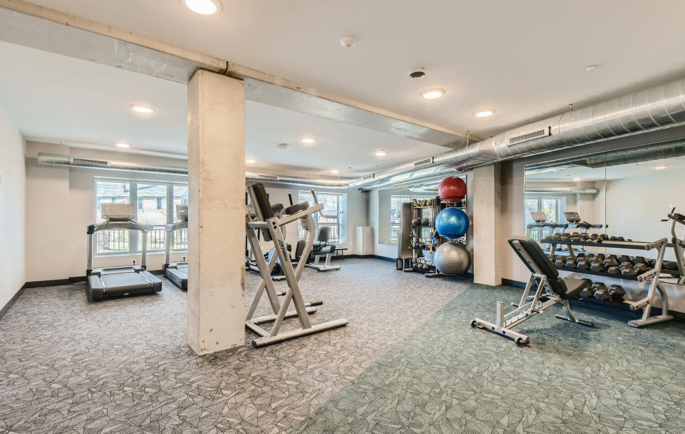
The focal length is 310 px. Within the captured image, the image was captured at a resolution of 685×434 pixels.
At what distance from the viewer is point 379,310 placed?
4211 mm

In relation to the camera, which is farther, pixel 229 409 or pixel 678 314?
pixel 678 314

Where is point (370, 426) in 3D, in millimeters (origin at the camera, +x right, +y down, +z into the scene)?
(166, 1234, 1841)

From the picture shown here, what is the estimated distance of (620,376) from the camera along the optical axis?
7.95ft

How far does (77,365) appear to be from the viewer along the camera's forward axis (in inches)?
102

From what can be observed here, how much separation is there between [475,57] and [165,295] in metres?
5.31

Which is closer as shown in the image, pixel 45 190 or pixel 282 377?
pixel 282 377

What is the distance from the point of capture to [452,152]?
5281mm

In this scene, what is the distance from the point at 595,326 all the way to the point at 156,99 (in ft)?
18.8

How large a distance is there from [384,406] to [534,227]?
454 centimetres

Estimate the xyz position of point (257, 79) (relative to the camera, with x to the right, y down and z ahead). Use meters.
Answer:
(-0.80, -1.30, 2.96)

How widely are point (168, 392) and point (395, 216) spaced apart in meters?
7.75

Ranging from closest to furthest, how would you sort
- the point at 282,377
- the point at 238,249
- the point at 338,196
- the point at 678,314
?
the point at 282,377, the point at 238,249, the point at 678,314, the point at 338,196

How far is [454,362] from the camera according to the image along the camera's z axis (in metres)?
2.66

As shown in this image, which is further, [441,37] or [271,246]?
[271,246]

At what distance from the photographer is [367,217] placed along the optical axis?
10.4 m

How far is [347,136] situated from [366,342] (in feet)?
11.2

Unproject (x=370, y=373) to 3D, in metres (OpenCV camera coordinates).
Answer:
(0.22, 1.23, 2.47)

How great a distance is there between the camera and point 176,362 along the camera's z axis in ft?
8.59

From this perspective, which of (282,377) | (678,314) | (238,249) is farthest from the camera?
(678,314)

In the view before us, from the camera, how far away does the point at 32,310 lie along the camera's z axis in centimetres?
413

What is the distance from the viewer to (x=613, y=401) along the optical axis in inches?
82.4

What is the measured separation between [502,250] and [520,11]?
467 centimetres
